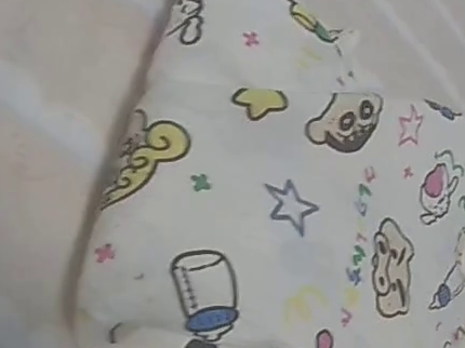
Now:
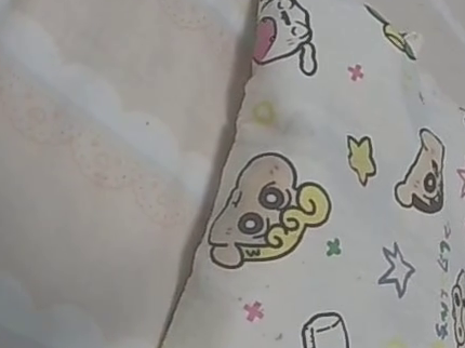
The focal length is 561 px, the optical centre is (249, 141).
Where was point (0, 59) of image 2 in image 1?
out of view
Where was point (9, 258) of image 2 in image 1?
out of view
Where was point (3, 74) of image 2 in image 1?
out of view
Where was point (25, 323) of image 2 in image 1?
out of view
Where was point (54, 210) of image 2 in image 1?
out of view
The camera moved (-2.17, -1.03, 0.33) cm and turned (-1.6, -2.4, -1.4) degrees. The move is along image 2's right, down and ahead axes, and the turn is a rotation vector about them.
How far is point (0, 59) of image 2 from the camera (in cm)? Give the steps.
In image 1: out of view, so can't triangulate
Depth ≈ 17.1 cm
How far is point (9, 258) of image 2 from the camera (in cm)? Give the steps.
In image 1: out of view, so can't triangulate
Depth ≈ 16.4 cm
